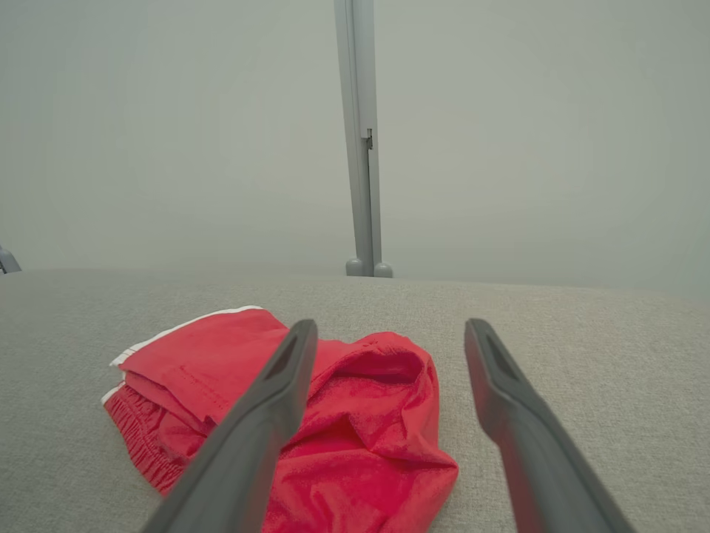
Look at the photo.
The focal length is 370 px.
Tell me the distance from the camera to the garment at <370, 414>. 8.0 inches
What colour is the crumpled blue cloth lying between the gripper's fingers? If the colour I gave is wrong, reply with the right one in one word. Red
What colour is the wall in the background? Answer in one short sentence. The wall is a pale greyish white.
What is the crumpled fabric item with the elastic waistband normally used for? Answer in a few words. Wearing as clothing
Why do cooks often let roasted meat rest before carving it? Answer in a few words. So it keeps its juices
